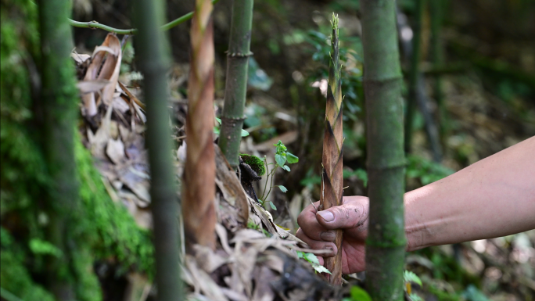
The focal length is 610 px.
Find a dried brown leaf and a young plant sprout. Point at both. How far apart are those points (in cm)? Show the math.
Dried brown leaf: pixel (103, 73), depth: about 87.7 cm
Young plant sprout: pixel (278, 163), depth: about 99.9 cm
Offset across the image: about 28.4 cm
Depth offset = 99.9 - 87.7 = 12.2 cm
Straight-line distance = sqrt(offset across the image^2 + depth offset^2) = sqrt(28.4^2 + 12.2^2) = 30.9 cm
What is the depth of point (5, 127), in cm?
67.8
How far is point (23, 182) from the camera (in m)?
0.684
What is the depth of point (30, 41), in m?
0.693
